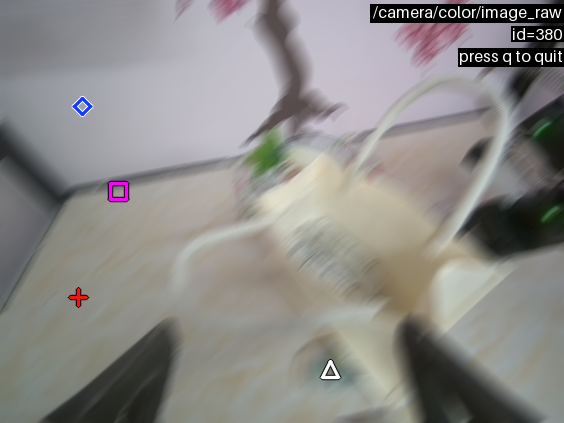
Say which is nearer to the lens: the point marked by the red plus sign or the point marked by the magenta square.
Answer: point marked by the red plus sign
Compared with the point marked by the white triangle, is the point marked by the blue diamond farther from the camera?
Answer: Yes.
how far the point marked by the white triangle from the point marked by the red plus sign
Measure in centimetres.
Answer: 39.5
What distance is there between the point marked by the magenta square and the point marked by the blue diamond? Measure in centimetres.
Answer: 16.9
